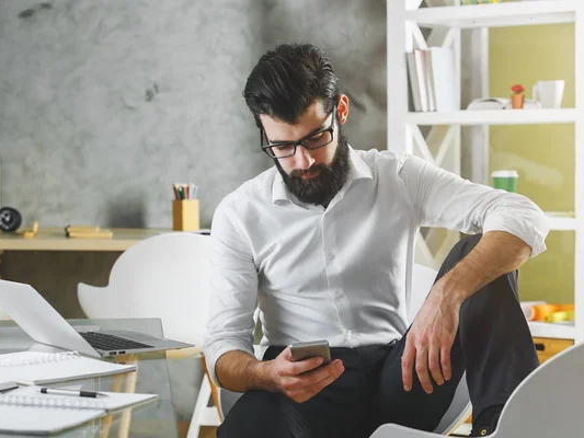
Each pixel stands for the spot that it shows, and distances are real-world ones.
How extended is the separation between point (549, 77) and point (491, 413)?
2.17 m

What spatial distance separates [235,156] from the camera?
382 centimetres

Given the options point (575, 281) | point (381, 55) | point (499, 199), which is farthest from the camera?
point (381, 55)

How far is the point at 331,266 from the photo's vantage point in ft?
6.75

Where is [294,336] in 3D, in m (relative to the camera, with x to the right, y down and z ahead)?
(0.01, 0.28, 2.05)

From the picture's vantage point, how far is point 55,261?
4038 mm

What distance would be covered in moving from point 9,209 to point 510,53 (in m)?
2.21

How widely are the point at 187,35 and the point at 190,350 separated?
64.6 inches

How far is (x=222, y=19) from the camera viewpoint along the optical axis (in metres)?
3.80

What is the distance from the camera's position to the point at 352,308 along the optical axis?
203 cm

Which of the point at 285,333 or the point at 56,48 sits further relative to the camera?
the point at 56,48

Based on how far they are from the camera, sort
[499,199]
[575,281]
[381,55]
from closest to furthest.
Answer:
[499,199]
[575,281]
[381,55]

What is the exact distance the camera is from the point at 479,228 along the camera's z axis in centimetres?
201

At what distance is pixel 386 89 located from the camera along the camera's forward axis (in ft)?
12.0

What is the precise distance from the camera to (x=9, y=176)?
4.06m

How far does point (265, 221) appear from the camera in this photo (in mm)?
2119

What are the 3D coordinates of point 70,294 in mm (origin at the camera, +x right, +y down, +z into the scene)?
(-1042, 353, 4029)

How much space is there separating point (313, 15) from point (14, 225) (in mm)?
1571

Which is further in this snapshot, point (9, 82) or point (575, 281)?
point (9, 82)

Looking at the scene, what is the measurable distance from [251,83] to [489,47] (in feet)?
5.77

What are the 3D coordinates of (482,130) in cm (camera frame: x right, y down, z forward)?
(78, -36, 349)

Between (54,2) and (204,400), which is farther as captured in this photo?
(54,2)

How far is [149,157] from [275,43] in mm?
778
